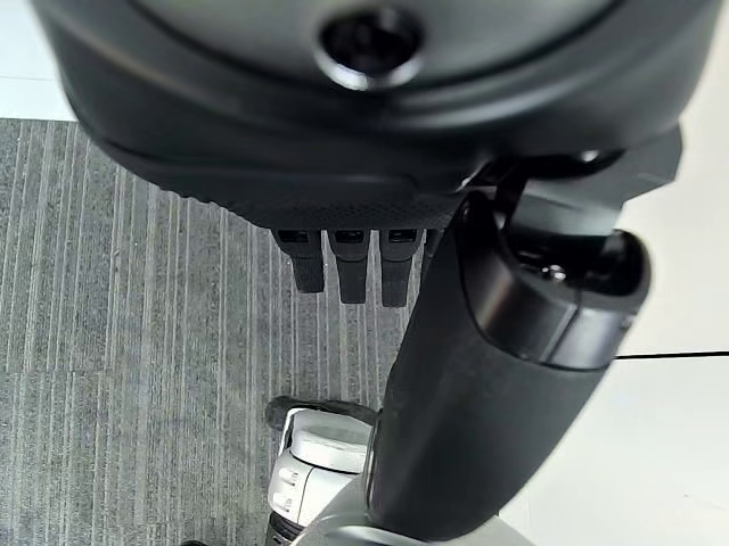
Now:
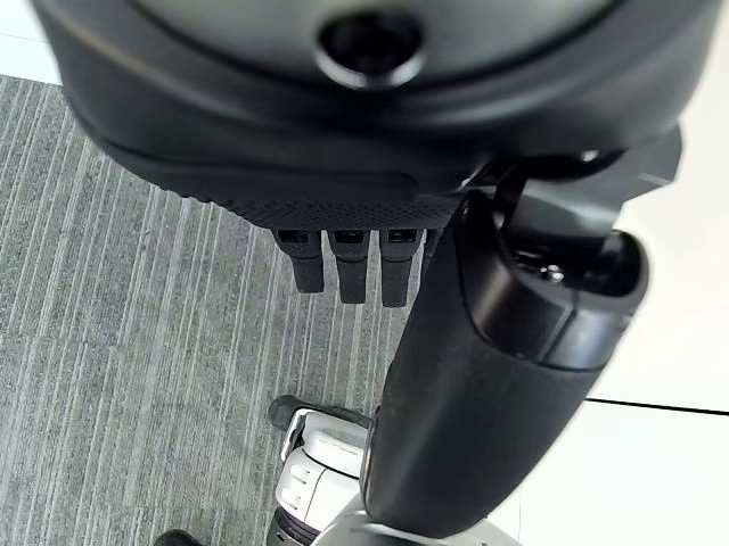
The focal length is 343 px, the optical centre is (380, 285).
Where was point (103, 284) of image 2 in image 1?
[81, 312]
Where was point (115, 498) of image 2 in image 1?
[126, 519]
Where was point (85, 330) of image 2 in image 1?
[71, 359]
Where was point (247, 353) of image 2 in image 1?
[236, 360]
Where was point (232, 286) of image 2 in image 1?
[211, 295]
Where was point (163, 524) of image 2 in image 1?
[177, 538]
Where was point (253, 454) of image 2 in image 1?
[256, 458]
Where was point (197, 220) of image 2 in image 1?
[165, 233]
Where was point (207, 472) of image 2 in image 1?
[213, 482]
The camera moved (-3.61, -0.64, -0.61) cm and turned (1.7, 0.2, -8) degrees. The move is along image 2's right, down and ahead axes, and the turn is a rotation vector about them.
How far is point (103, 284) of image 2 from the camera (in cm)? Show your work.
Match in image 1: (81, 312)
Lens distortion: small
Without the rotation = (81, 312) rotated by (-1.7, -0.2, 8) degrees = (77, 280)
Parallax in x = 77 - 103 = -26 px
Pixels from centre = 77 - 380 = -303 px
Depth = (focal length * move right - pixels from centre * move ahead) / parallax = (343 * (-3.61) - (-303) * (-0.61)) / (-26) = (-1238.23 - 184.83) / (-26) = -1423.06 / (-26) = 54.7 cm
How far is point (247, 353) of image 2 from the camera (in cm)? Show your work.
Match in image 1: (236, 360)
Lens distortion: small
Without the rotation = (236, 360) rotated by (-1.7, -0.2, 8) degrees = (224, 350)
Parallax in x = 224 - 247 = -23 px
Pixels from centre = 224 - 380 = -156 px
Depth = (focal length * move right - pixels from centre * move ahead) / parallax = (343 * (-3.61) - (-156) * (-0.61)) / (-23) = (-1238.23 - 95.16) / (-23) = -1333.39 / (-23) = 58.0 cm
